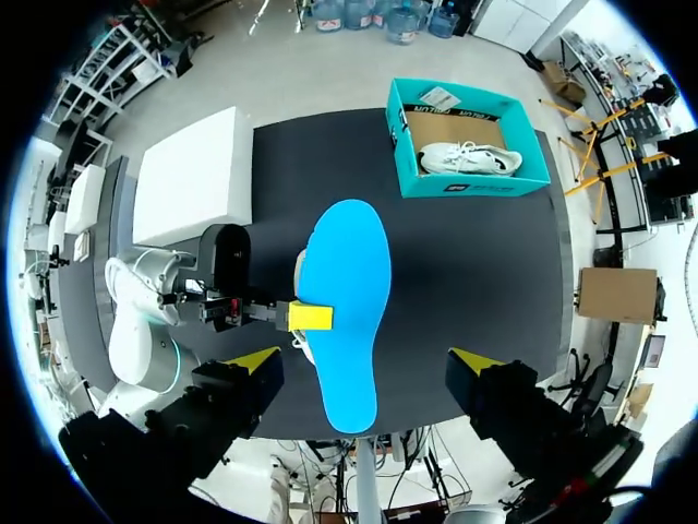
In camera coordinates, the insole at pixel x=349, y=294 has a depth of 21 centimeters.
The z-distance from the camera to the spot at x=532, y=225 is 60 centimeters.
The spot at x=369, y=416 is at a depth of 22 centimeters.
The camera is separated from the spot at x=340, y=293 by 21 centimeters.
